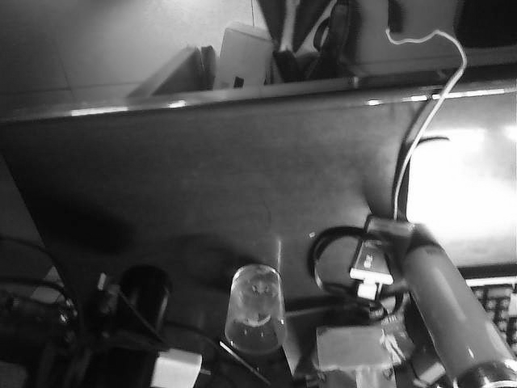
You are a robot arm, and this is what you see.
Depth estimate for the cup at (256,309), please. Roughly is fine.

About 454 millimetres.

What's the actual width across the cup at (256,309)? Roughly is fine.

About 72 millimetres.

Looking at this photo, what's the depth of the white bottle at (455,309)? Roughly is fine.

About 403 millimetres.

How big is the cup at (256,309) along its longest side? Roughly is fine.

About 118 millimetres.

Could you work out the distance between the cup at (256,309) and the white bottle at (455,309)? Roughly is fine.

About 224 millimetres.

